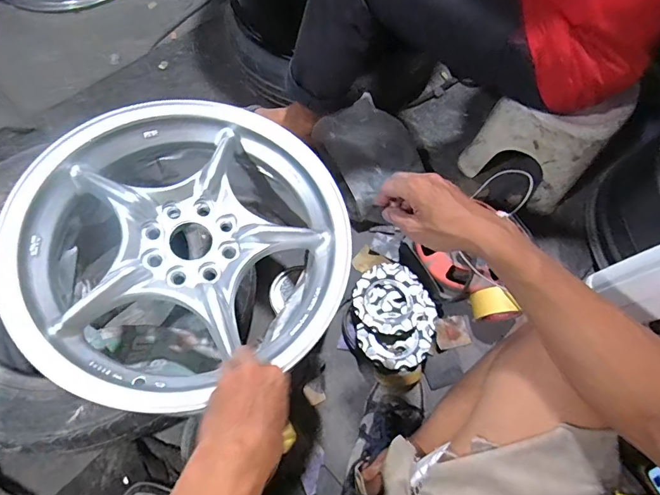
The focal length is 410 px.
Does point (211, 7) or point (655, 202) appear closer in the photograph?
point (655, 202)

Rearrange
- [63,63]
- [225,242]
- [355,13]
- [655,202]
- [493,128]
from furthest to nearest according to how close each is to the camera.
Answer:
[63,63] → [493,128] → [655,202] → [355,13] → [225,242]

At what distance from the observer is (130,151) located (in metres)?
0.58

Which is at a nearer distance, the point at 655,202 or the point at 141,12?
the point at 655,202

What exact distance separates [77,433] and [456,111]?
3.335ft

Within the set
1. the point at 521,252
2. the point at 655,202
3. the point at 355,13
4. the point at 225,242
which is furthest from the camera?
the point at 655,202

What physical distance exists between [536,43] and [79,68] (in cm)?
105.3

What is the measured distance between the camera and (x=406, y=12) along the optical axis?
0.64 meters

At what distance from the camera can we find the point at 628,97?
69.1cm

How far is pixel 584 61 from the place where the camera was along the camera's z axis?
1.987 feet

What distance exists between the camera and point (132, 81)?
105.2 centimetres

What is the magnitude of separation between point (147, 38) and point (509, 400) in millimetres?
1193

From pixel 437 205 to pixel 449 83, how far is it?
0.75 metres

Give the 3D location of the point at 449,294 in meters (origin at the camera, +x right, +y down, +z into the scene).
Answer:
(0.232, 0.092, 0.798)

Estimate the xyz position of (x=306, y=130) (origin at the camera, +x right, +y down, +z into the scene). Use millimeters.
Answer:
(-51, -260, 907)

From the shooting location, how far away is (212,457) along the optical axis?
0.29 meters

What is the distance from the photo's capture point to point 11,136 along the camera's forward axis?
94.2cm

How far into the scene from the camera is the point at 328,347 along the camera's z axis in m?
0.80

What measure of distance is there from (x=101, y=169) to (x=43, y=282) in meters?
0.17

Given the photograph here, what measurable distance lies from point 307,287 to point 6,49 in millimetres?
1097

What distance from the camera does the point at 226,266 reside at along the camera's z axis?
1.725 feet

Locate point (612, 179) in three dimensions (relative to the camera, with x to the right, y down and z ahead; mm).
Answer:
(583, -141, 848)

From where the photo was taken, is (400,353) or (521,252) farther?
(400,353)
